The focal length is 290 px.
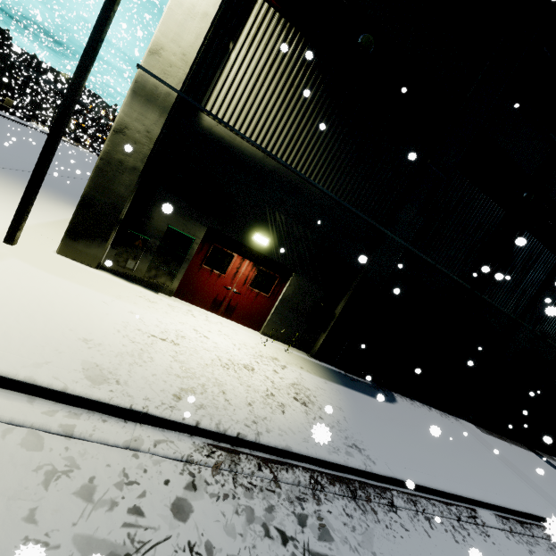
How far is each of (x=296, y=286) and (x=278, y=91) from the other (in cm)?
551

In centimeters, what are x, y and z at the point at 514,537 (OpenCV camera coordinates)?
(533, 586, 652)

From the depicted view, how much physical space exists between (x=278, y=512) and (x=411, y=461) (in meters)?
4.29

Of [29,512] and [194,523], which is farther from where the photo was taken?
[194,523]

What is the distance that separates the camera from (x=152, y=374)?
4773 mm

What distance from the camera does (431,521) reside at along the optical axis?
18.0ft

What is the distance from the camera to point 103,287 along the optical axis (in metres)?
6.69

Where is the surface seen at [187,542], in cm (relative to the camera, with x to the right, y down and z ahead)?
(-96, 280, 304)

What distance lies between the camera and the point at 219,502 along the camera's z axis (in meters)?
3.63

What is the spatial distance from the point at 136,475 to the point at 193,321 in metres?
4.36

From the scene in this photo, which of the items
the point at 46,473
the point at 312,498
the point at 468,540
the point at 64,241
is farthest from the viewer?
the point at 64,241

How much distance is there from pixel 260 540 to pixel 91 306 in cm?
491

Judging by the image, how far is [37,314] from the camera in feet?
15.3

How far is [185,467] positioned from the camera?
12.6ft

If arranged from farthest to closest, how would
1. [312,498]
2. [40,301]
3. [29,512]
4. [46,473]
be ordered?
[40,301]
[312,498]
[46,473]
[29,512]

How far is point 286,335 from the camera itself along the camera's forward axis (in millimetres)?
9619

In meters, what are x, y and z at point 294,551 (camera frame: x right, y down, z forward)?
(0.21, 3.38, 3.56)

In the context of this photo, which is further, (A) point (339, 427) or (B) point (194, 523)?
(A) point (339, 427)

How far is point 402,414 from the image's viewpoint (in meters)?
9.31

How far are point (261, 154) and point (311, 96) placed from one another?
2078 millimetres

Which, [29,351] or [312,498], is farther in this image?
[312,498]

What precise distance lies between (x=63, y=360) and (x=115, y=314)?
1.92m

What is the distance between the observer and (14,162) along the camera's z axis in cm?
1501
